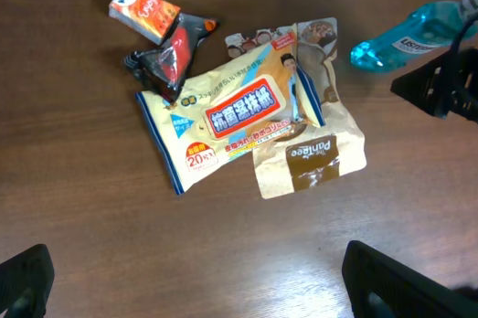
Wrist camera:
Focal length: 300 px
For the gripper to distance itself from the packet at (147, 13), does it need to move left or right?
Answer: right
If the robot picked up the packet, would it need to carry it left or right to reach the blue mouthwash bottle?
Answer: right
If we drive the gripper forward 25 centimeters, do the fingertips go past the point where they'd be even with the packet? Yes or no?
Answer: No
